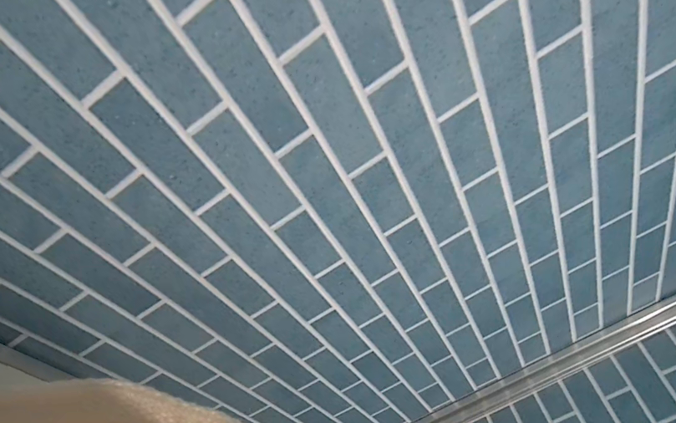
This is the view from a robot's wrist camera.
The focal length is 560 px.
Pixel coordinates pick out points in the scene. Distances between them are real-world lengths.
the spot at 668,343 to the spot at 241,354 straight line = 0.638 m
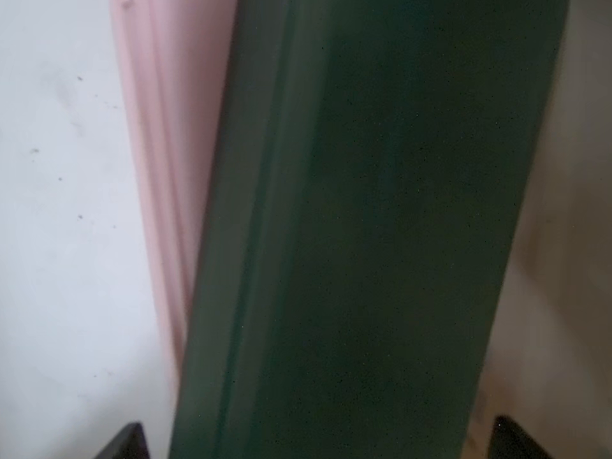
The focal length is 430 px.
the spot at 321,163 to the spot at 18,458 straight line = 0.207 m
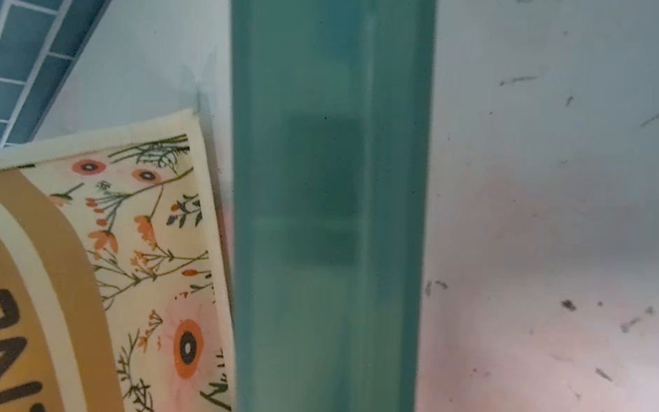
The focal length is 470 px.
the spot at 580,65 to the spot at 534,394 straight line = 0.091 m
